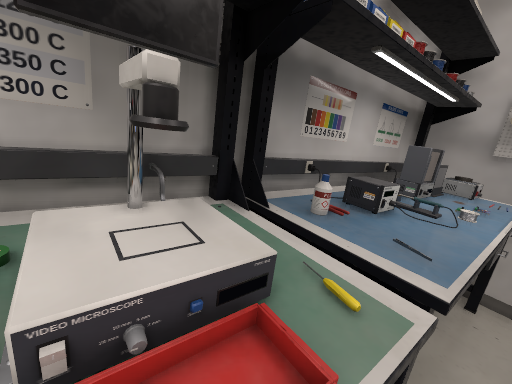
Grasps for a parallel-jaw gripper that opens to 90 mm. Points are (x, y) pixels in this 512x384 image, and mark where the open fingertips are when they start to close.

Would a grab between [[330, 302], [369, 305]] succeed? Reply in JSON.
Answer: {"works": true}

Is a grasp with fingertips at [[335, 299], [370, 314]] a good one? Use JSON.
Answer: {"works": false, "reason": "slips"}

